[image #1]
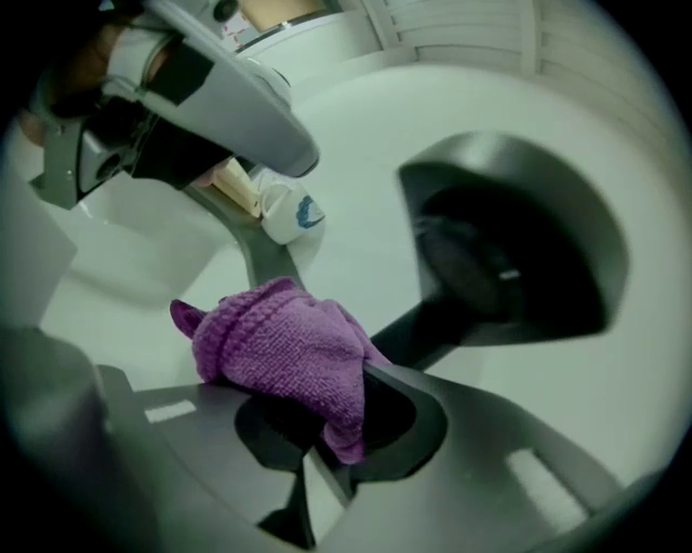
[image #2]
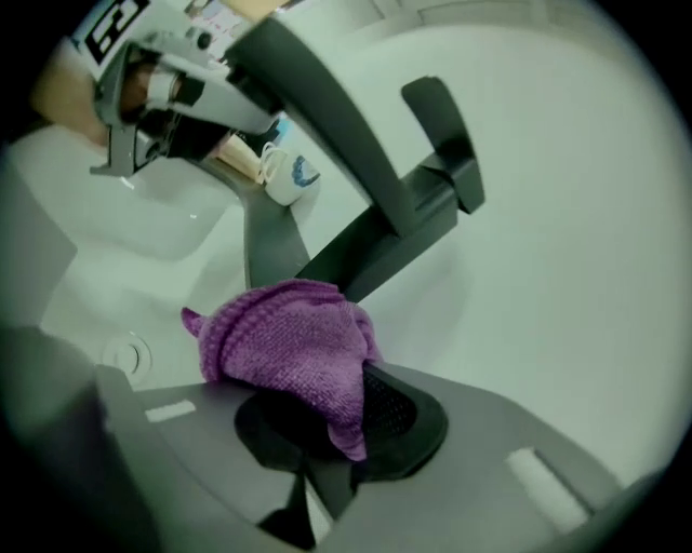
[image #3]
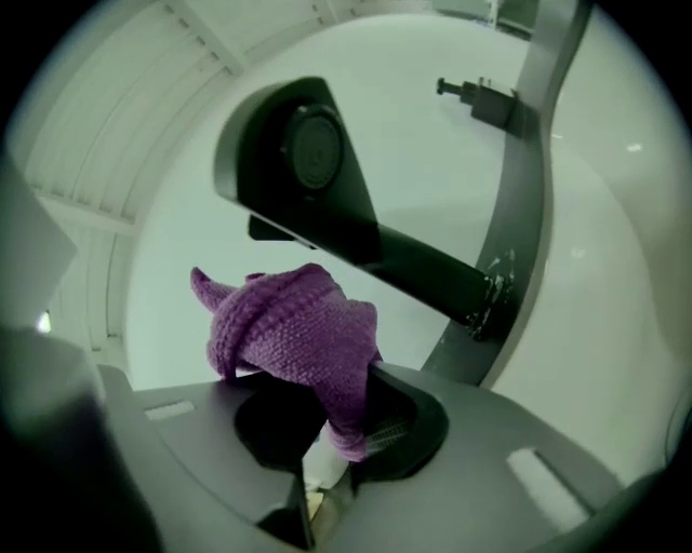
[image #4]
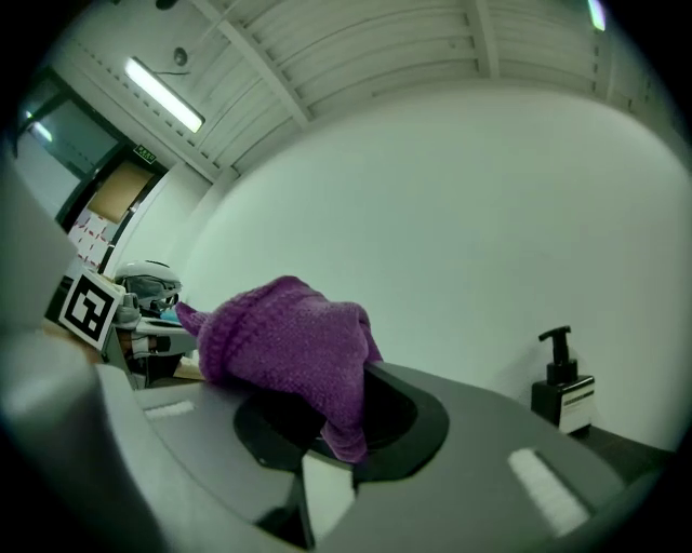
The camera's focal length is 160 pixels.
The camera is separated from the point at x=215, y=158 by 1.733 m.
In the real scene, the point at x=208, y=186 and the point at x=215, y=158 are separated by 0.429 m, point to point.
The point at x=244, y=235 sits 0.712 m from the camera.
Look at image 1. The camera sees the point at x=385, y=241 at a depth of 0.222 m.
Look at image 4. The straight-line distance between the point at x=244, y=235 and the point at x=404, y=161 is 0.753 m.
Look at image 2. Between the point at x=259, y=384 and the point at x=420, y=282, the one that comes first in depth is the point at x=259, y=384.
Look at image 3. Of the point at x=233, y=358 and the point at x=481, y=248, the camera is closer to the point at x=233, y=358.
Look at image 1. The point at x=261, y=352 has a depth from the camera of 0.060 m.
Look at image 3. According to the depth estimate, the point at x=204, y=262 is 0.298 m from the camera.
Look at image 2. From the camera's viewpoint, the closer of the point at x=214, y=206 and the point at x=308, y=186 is the point at x=214, y=206.
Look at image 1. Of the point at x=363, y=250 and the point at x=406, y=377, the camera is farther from the point at x=363, y=250.
